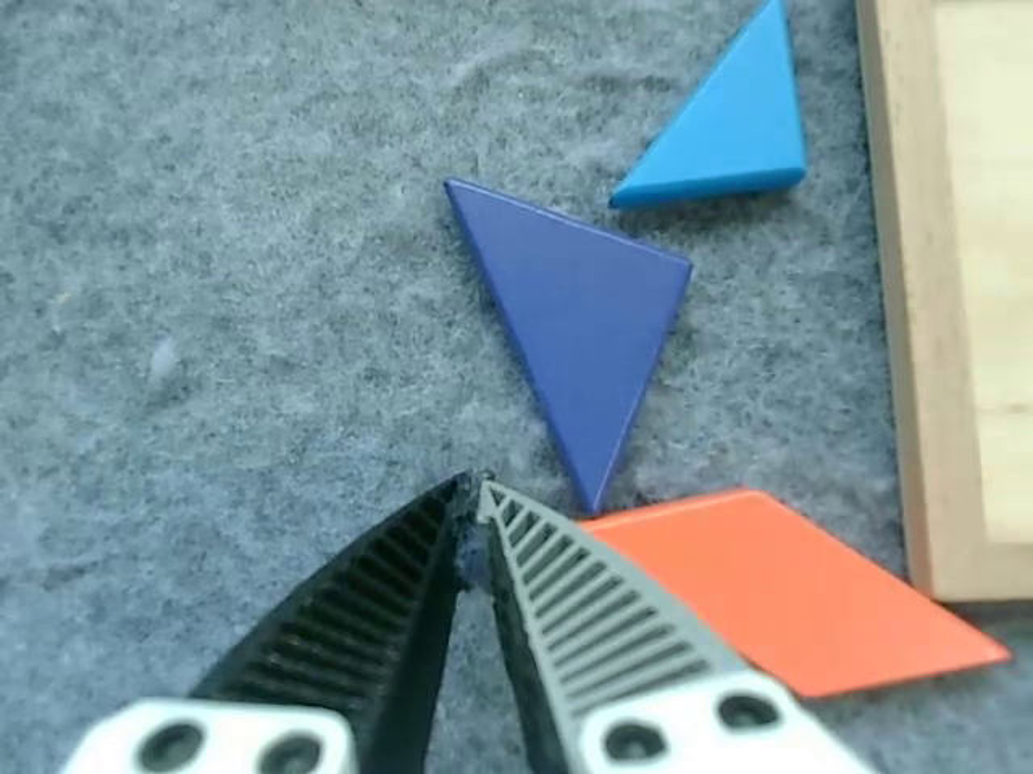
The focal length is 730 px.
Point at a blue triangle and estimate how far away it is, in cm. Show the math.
Location: (733, 141)
Edges: (691, 99), (796, 182)
Size in pixels = √((796 − 691)² + (182 − 99)²) = 134 px
True size ≈ 2.3 cm
Depth = focal length × true size ÷ size in pixels = 730 × 2.3 ÷ 134 = 12.5 cm
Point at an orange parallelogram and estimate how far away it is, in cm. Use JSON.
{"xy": [812, 611], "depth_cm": 11.9}
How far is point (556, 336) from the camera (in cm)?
12.7
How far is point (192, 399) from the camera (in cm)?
14.1
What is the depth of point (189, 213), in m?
0.144
